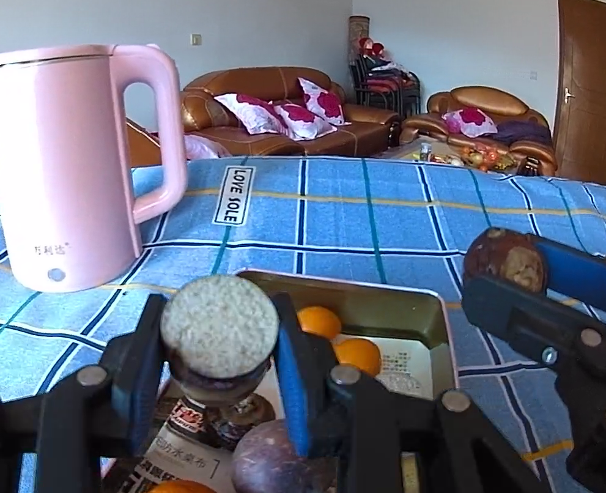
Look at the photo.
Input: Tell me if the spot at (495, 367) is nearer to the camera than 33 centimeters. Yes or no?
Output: Yes.
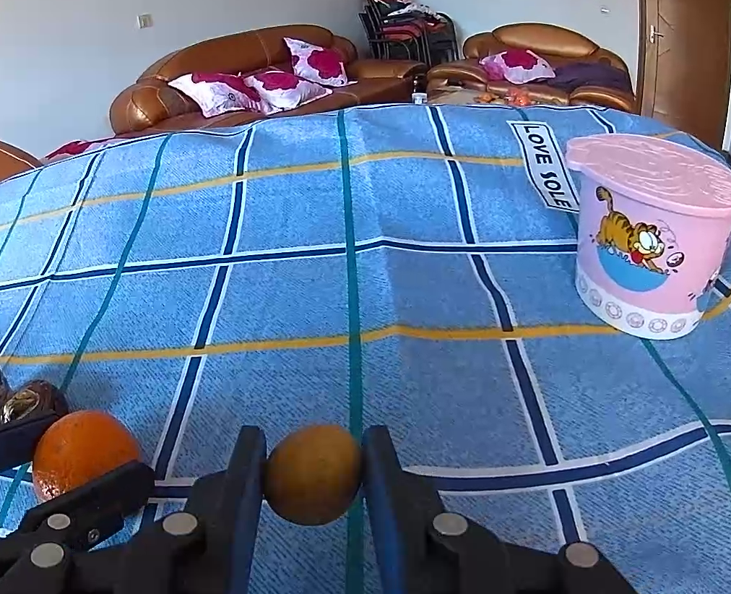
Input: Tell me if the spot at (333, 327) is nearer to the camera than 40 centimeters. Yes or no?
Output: Yes.
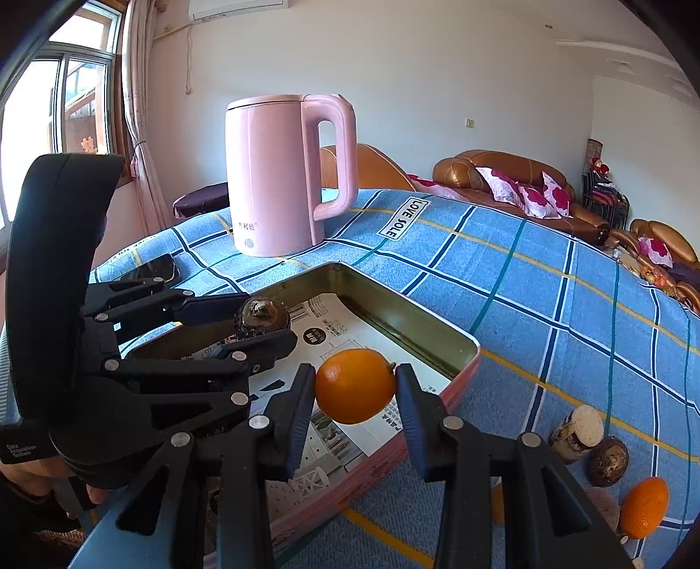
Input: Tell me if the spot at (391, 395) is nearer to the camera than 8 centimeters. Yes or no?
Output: No.
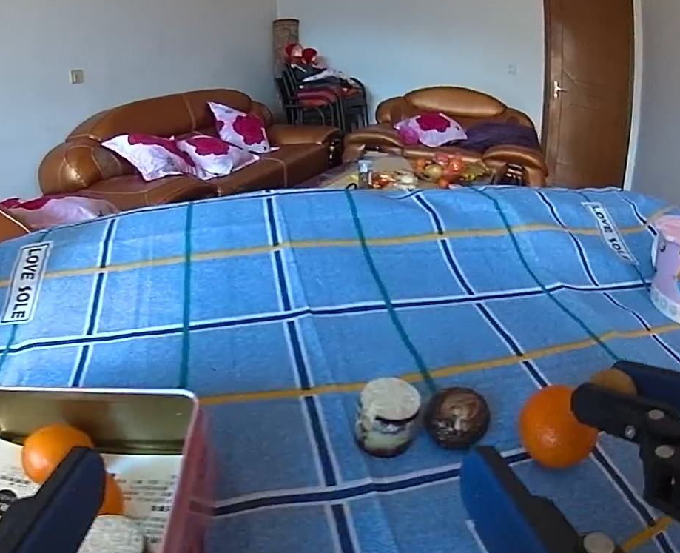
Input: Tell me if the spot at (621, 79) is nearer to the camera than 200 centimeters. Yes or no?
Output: No.
